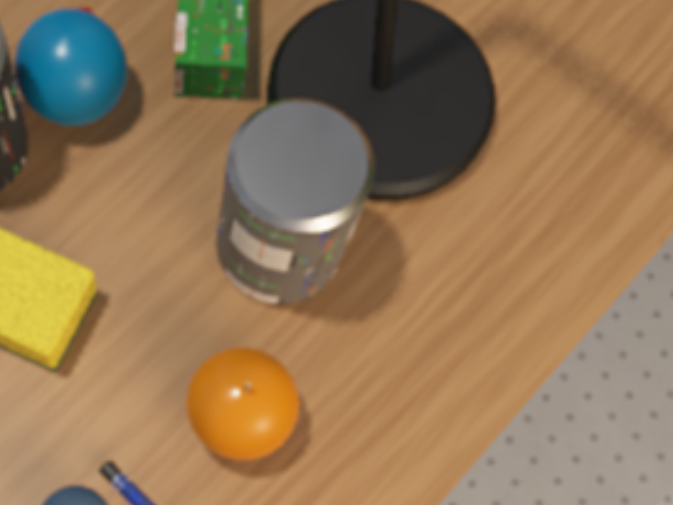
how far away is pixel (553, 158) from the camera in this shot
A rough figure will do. ~0.69 metres.
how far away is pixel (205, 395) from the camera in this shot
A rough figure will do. ~0.55 metres.
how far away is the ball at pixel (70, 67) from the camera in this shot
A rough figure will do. ~0.59 metres.
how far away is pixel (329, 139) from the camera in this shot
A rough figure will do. ~0.55 metres.
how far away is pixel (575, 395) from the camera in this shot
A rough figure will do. ~1.33 metres.
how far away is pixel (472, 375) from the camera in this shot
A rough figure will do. ~0.63 metres.
